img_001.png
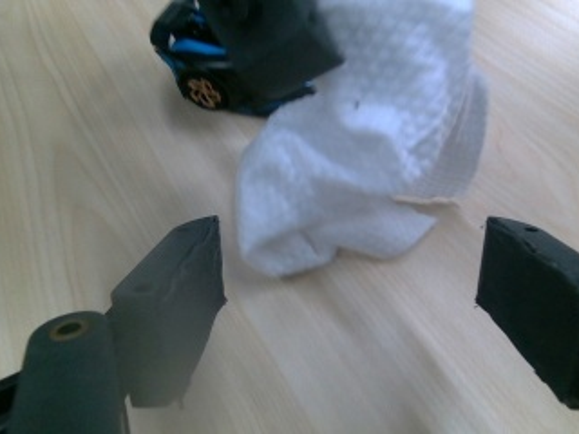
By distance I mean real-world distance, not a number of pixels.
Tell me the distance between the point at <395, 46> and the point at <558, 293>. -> The distance of the point at <395, 46> from the point at <558, 293> is about 6.9 centimetres.
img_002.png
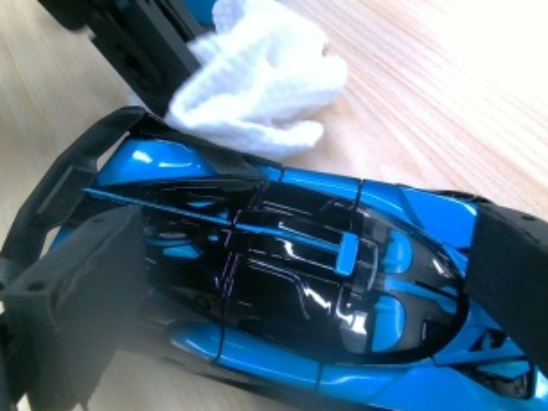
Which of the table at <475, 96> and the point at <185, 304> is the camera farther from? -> When the table at <475, 96> and the point at <185, 304> are compared by camera distance, the farther is the table at <475, 96>.
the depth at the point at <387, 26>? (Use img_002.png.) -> The point at <387, 26> lies at roughly 20.0 centimetres from the camera.
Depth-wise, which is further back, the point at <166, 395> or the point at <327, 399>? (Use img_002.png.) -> Between the point at <166, 395> and the point at <327, 399>, the object deeper in the scene is the point at <166, 395>.
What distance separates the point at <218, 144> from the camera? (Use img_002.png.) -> The point at <218, 144> lies at roughly 12.5 centimetres from the camera.
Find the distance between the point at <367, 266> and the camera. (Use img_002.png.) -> The distance from the camera to the point at <367, 266> is 9.7 centimetres.
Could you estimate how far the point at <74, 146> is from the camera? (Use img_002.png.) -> The point at <74, 146> is at a depth of 12.0 centimetres.
